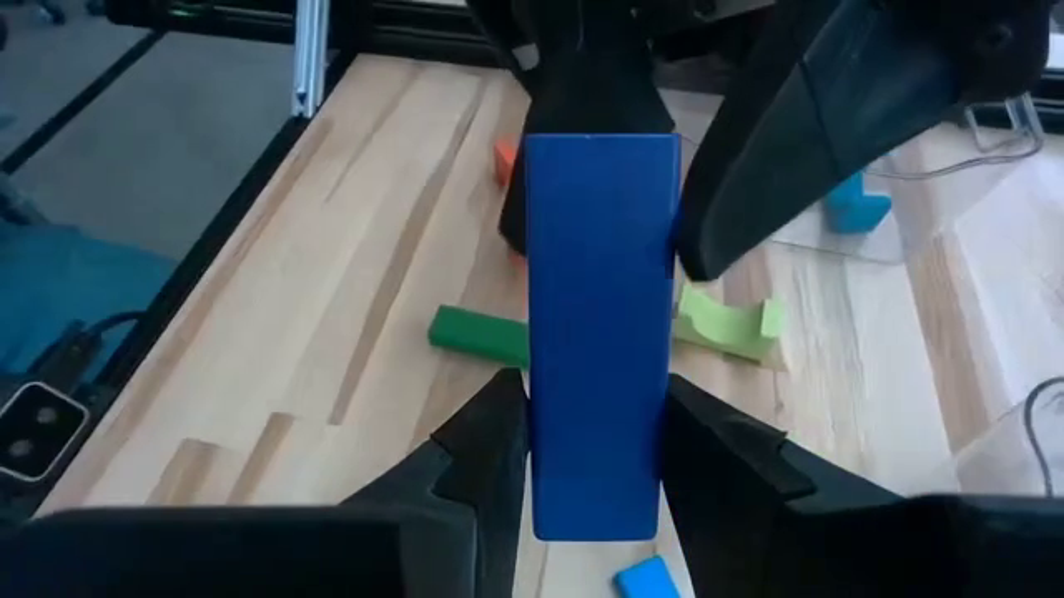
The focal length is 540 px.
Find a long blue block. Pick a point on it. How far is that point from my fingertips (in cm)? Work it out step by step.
Where the fingertips would meet: at (592, 394), depth ≈ 10.9 cm
Long blue block: at (600, 176), depth ≈ 8.5 cm
Ahead = object depth - fingertip depth = 8.5 - 10.9 = -2.4 cm
Right of the fingertips ≈ -0.1 cm
Down from the fingertips ≈ -3.8 cm
Distance = √(ahead² + right² + down²) = √((-2.4)² + (-0.1)² + (-3.8)²) = 4.5 cm
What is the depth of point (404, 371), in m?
0.34
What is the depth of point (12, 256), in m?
0.62
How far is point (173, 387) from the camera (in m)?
0.33
